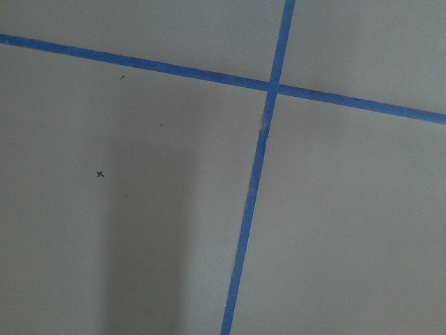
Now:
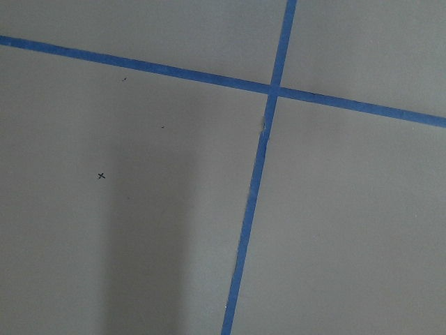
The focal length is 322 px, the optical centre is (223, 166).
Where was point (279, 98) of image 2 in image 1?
[278, 95]
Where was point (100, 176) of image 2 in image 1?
[99, 174]
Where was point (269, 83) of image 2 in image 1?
[268, 80]
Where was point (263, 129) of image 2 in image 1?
[263, 127]
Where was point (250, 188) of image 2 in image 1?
[249, 186]
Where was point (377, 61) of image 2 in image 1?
[377, 57]
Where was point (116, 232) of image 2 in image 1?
[115, 231]
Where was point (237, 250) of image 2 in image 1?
[236, 248]
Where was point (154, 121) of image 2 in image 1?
[152, 119]
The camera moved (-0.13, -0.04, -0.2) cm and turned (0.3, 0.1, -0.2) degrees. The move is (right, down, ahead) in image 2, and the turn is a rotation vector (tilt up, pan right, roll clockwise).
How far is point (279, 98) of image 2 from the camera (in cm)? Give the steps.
In image 1: (278, 95)
Lens distortion: small
Corrected for the turn = (278, 95) rotated by (-0.3, -0.1, 0.2) degrees = (278, 97)
Disparity in x = 278 - 279 = -1 px, too small to triangulate
Estimated depth: about 34.5 cm
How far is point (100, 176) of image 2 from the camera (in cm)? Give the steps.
In image 1: (99, 174)
Lens distortion: small
Corrected for the turn = (99, 174) rotated by (-0.3, -0.1, 0.2) degrees = (98, 175)
Disparity in x = 98 - 100 = -2 px, too small to triangulate
Estimated depth: about 35.2 cm
